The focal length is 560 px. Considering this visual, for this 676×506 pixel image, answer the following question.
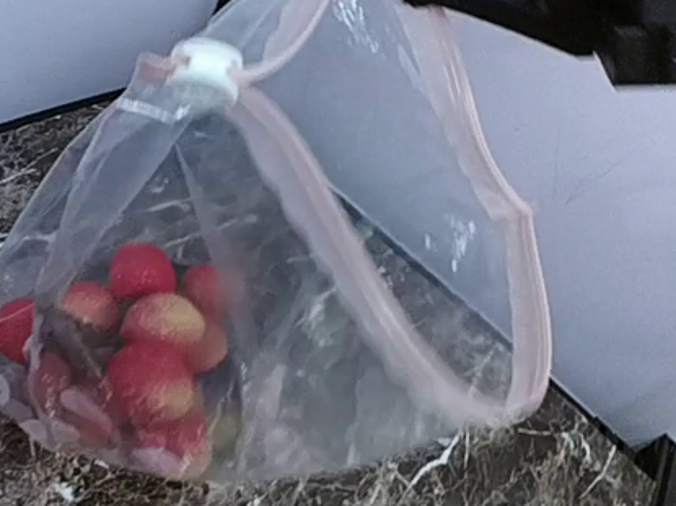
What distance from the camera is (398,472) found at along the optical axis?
0.40m

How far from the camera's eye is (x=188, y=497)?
1.055 ft

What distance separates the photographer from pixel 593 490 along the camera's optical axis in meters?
0.45

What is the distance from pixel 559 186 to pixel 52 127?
0.51 meters

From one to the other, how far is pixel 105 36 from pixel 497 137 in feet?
1.39

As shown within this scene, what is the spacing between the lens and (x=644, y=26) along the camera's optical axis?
0.396ft

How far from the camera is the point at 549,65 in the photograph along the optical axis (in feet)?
1.58

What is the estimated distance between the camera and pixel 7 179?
42.7 cm

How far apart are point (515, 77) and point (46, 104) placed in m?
0.48

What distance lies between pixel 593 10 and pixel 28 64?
51.6cm

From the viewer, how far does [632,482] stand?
1.564 ft

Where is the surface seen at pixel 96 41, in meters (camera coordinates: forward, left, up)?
(0.525, 0.254, 0.224)

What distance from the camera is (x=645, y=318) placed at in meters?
0.52

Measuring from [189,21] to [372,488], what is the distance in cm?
54.9

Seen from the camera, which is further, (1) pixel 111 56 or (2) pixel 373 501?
(1) pixel 111 56

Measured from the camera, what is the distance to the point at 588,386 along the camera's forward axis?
58.9 cm

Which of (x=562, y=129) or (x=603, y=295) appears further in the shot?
(x=603, y=295)

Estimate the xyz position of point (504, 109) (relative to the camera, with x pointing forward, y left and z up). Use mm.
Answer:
(527, -166, 141)

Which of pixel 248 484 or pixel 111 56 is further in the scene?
pixel 111 56

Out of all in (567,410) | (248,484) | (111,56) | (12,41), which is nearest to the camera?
(248,484)

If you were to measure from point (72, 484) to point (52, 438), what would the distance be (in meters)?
0.03

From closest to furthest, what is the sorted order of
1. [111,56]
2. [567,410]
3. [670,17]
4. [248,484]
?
[670,17] → [248,484] → [567,410] → [111,56]

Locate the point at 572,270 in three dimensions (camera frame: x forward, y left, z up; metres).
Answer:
(0.552, -0.246, -0.019)
